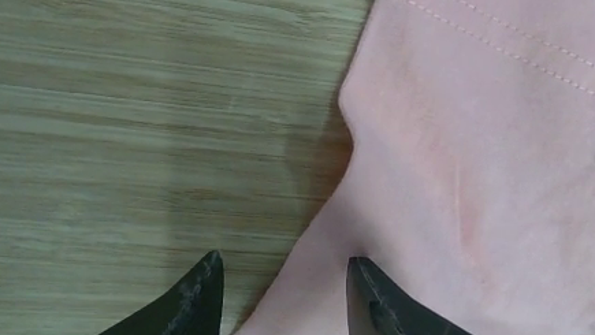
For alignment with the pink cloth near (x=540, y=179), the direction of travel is right.
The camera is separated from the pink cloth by sixteen centimetres.
